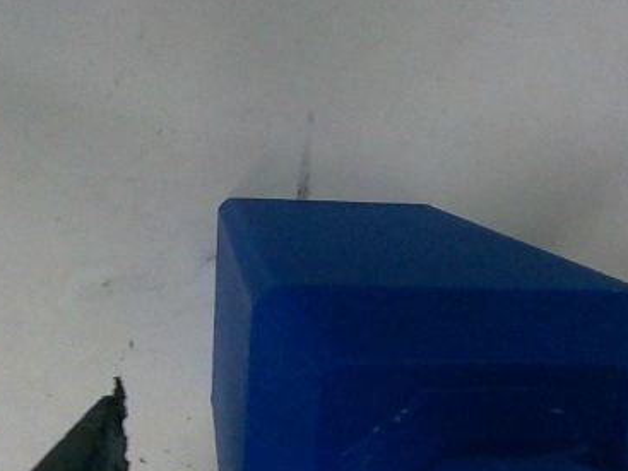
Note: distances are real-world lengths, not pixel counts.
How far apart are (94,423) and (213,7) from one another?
81 mm

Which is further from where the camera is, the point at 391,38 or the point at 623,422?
the point at 391,38

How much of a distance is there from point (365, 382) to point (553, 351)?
20mm

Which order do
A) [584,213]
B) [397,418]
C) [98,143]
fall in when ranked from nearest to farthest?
[397,418] < [98,143] < [584,213]

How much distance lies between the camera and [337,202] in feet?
0.464

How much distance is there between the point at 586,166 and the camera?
0.152 metres

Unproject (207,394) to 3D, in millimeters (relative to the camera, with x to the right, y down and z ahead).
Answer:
(-23, 34, 144)

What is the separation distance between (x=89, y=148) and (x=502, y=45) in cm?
8.6

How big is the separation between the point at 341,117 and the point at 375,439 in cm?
8.5

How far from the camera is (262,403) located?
71 mm

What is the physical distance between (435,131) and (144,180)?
60 millimetres

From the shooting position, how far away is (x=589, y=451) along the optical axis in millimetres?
72

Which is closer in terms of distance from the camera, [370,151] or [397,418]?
[397,418]

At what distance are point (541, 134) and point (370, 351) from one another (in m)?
0.098

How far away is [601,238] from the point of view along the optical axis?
156 millimetres

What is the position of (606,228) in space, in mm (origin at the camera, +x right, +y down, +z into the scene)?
(64, -1, 156)

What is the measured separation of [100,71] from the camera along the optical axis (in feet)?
0.419

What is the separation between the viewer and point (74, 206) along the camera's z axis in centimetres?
13.1

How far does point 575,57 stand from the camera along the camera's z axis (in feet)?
0.483

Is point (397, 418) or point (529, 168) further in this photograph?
point (529, 168)

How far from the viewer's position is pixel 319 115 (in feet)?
0.453

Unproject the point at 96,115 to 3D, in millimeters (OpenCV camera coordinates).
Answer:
(-42, -23, 129)

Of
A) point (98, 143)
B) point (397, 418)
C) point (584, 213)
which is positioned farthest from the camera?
point (584, 213)
